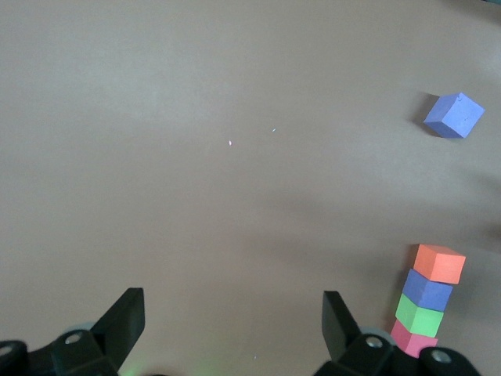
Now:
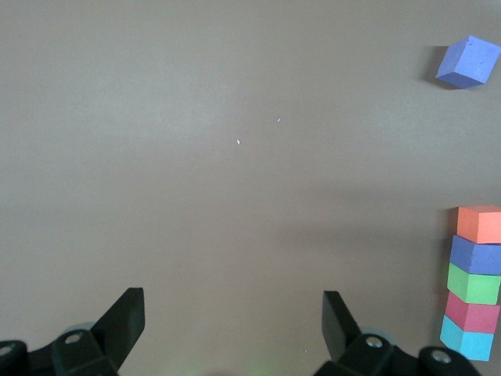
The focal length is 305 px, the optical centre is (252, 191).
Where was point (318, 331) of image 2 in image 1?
[271, 340]
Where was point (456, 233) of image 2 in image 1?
[413, 268]
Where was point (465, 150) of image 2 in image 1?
[435, 193]
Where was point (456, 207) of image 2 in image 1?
[417, 244]
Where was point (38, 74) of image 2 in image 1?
[30, 26]
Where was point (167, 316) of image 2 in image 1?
hidden
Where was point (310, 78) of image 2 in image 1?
[311, 97]
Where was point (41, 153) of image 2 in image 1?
[16, 111]
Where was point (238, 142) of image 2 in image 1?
[230, 143]
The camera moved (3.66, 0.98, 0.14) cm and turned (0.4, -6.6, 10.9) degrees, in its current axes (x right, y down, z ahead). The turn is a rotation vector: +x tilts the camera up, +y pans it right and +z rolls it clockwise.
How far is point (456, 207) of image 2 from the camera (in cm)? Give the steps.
Same point in image 1: (417, 244)
Lens distortion: small
With the camera's turn undone = (417, 244) rotated by (-0.4, 6.6, -10.9) degrees = (474, 212)
Shift in x = 474 - 456 = 18 px
Pixels from centre = 474 - 252 = 222 px
Depth = (focal length · move right - pixels from centre · move ahead) / shift = (305 · 3.66 - 222 · 0.14) / 18 = (1116.3 - 31.08) / 18 = 1085.22 / 18 = 60.3 cm
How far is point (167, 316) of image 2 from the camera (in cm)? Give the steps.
Same point in image 1: hidden, so can't triangulate
Depth ≈ 66.5 cm
